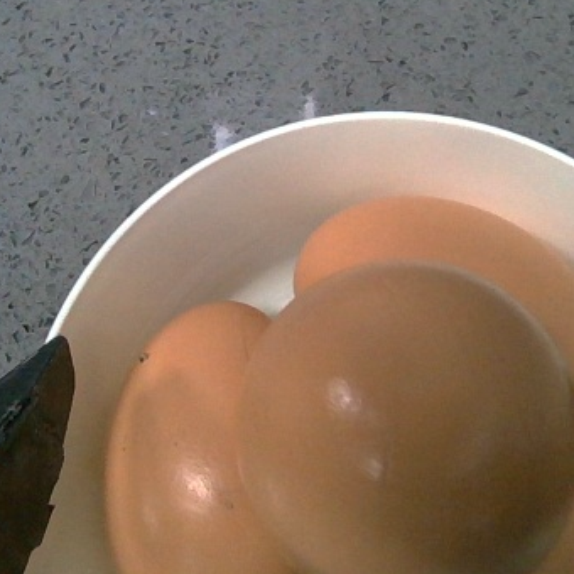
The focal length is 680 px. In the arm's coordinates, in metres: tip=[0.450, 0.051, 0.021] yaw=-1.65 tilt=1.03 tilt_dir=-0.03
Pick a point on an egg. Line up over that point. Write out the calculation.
Egg: at (411, 438)
Spot straight below the gripper: (332, 357)
Offset right in the image ≈ 0.008 m
Offset up in the image ≈ -0.016 m
Image right, in the arm's axes = (cos(yaw), sin(yaw)) = (cos(-1.65), sin(-1.65)) = (-0.079, -0.997)
Image up, in the arm's axes = (-sin(yaw), cos(yaw)) = (0.997, -0.079)
Move = offset right * image right + offset up * image up = 0.008 * (-0.079, -0.997) + (-0.016) * (0.997, -0.079) = (-0.017, -0.007) m
Goal = tip + move = (0.450, 0.051) + (-0.017, -0.007) = (0.433, 0.044) m
Length of the move = sqrt((-0.017)^2 + (-0.007)^2) = 0.018 m
Lined up before moving (within 0.02 m)? 0.018 < 0.02, so yes
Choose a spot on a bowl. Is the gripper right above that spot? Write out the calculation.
Bowl: at (220, 235)
Spot straight below the gripper: (332, 357)
Offset right in the image ≈ -0.020 m
Offset up in the image ≈ 0.027 m
Image right, in the arm's axes = (cos(yaw), sin(yaw)) = (cos(-1.65), sin(-1.65)) = (-0.079, -0.997)
Image up, in the arm's axes = (-sin(yaw), cos(yaw)) = (0.997, -0.079)
Move = offset right * image right + offset up * image up = -0.020 * (-0.079, -0.997) + 0.027 * (0.997, -0.079) = (0.028, 0.018) m
Goal = tip + move = (0.450, 0.051) + (0.028, 0.018) = (0.478, 0.069) m
Length of the move = sqrt(0.028^2 + 0.018^2) = 0.033 m
Lined up (within 0.02 m)? 0.033 >= 0.02, so no
